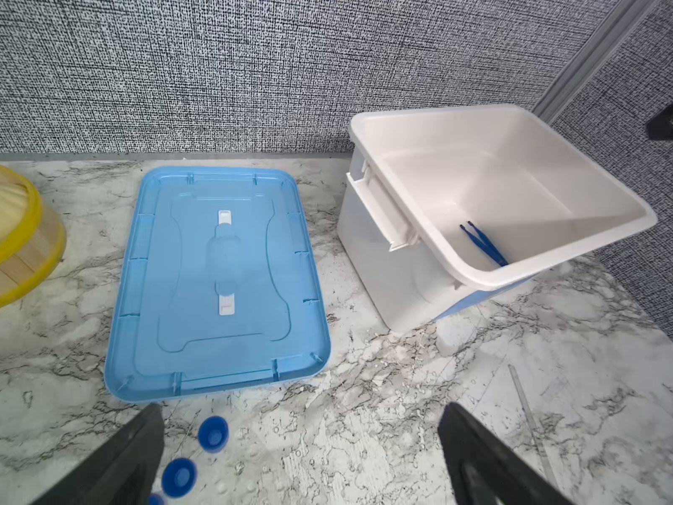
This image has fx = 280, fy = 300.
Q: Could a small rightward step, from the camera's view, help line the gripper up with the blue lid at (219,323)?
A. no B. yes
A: A.
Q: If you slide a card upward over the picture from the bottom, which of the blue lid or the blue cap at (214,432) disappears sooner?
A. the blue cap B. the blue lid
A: A.
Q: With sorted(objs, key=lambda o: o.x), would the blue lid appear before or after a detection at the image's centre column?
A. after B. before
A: B.
